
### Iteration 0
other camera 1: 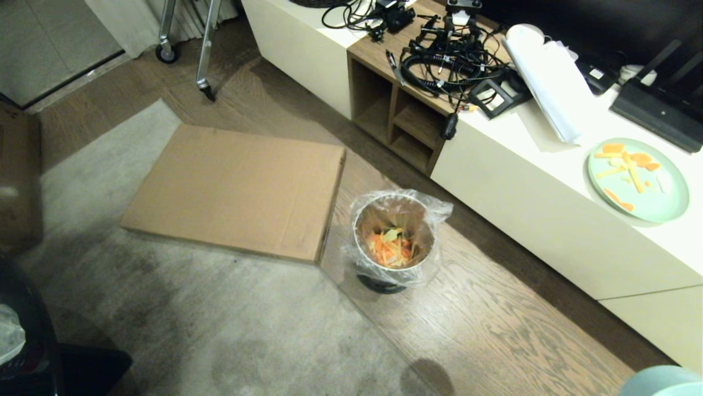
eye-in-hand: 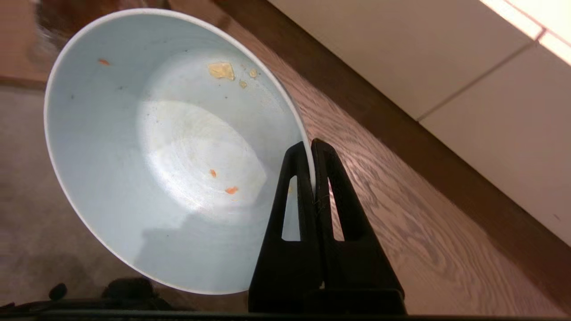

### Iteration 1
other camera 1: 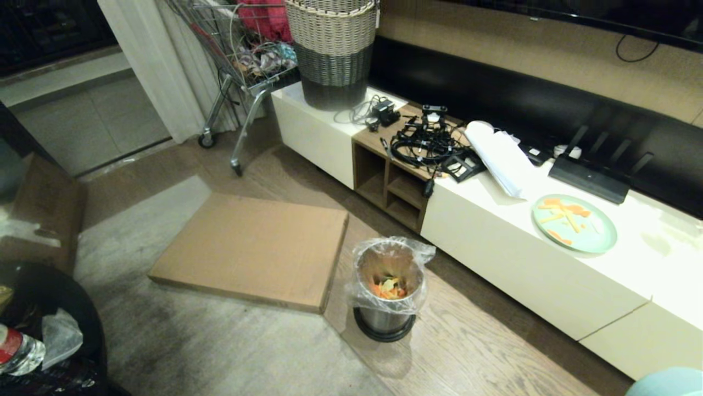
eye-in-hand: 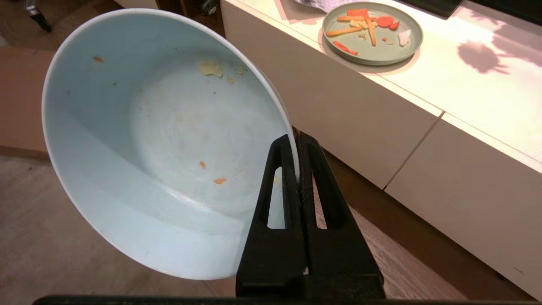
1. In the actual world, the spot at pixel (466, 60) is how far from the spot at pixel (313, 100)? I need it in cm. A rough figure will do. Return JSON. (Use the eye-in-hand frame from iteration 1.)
{"estimate_cm": 31}
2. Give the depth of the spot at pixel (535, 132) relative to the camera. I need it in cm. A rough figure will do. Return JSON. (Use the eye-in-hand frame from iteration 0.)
{"estimate_cm": 41}
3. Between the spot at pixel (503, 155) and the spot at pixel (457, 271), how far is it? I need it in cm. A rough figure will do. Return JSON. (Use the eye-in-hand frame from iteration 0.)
{"estimate_cm": 31}
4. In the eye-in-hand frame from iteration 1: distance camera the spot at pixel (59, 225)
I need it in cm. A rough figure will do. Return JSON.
{"estimate_cm": 79}
